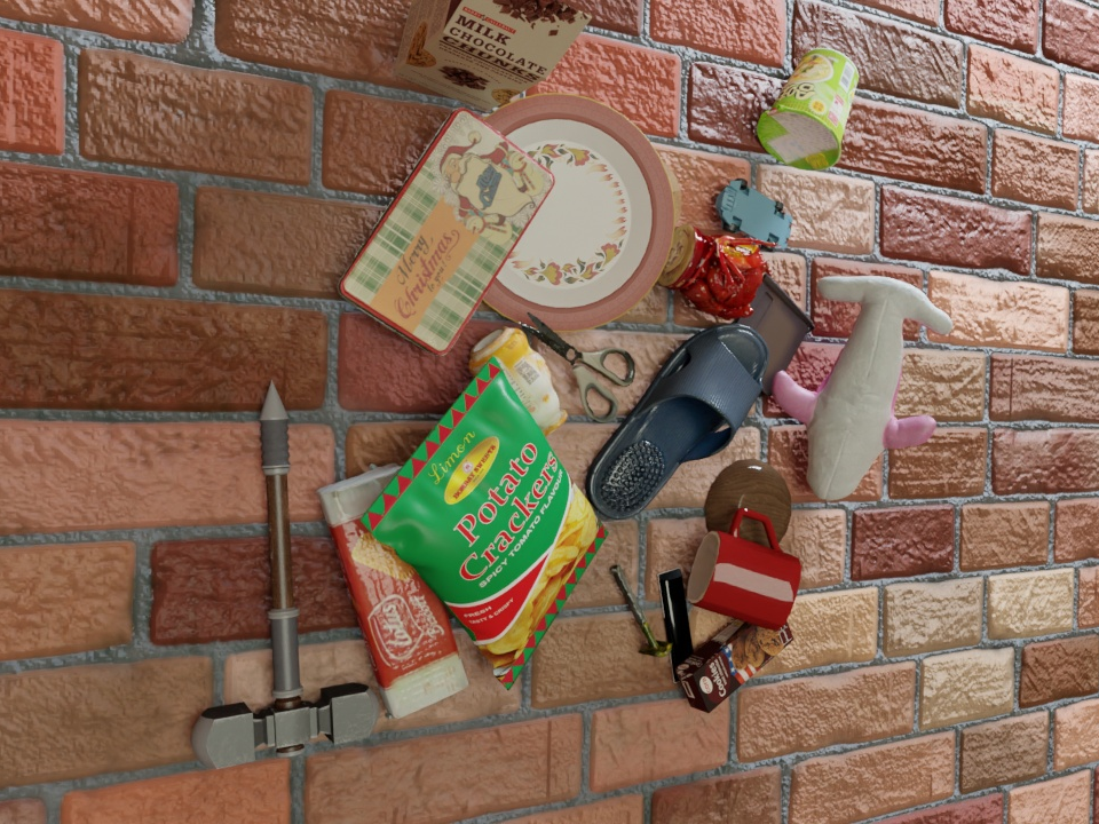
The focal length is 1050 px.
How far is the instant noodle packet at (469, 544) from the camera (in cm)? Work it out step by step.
Edge pixels: (490, 361), (508, 686)
Actual size ≈ 30.1 cm
Size in pixels = √((508 - 490)² + (686 - 361)²) = 325 px
Depth = focal length · actual size / size in pixels = 1050 · 30.1 / 325 = 97.2 cm
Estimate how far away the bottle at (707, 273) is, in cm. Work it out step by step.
Edge pixels: (670, 251), (762, 282)
Actual size ≈ 10.3 cm
Size in pixels = √((762 - 670)² + (282 - 251)²) = 97 px
Depth = focal length · actual size / size in pixels = 1050 · 10.3 / 97 = 111.5 cm
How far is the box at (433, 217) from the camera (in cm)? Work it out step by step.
Edge pixels: (508, 138), (386, 326)
Actual size ≈ 20.4 cm
Size in pixels = √((508 - 386)² + (326 - 138)²) = 224 px
Depth = focal length · actual size / size in pixels = 1050 · 20.4 / 224 = 95.6 cm
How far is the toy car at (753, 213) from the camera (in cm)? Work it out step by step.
Edge pixels: (715, 198), (792, 223)
Actual size ≈ 9.0 cm
Size in pixels = √((792 - 715)² + (223 - 198)²) = 81 px
Depth = focal length · actual size / size in pixels = 1050 · 9.0 / 81 = 116.7 cm
